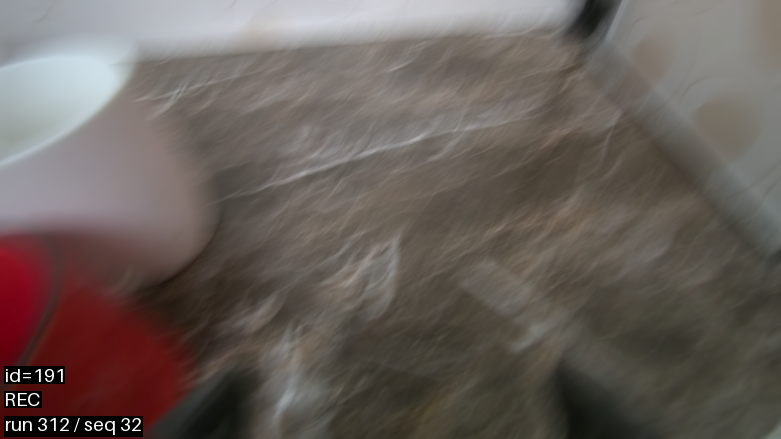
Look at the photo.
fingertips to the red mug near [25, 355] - 10 cm.
